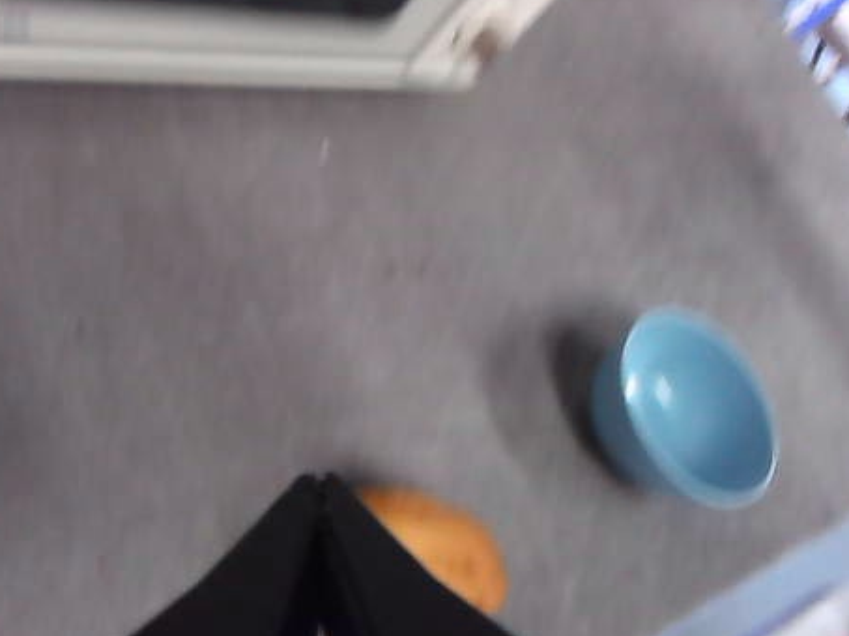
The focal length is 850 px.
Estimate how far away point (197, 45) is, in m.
0.45
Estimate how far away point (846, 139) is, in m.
0.86
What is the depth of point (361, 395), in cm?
46.6
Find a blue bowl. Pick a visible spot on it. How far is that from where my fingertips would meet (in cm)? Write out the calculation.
Where the fingertips would meet: pixel (323, 536), depth ≈ 12.3 cm
Blue bowl: pixel (679, 404), depth ≈ 55.8 cm
Ahead = object depth - fingertip depth = 55.8 - 12.3 = 43.5 cm
Right of the fingertips ≈ 23.7 cm
Down from the fingertips ≈ 1.8 cm
Straight-line distance = sqrt(ahead^2 + right^2 + down^2) = sqrt(43.5^2 + 23.7^2 + 1.8^2) = 49.6 cm
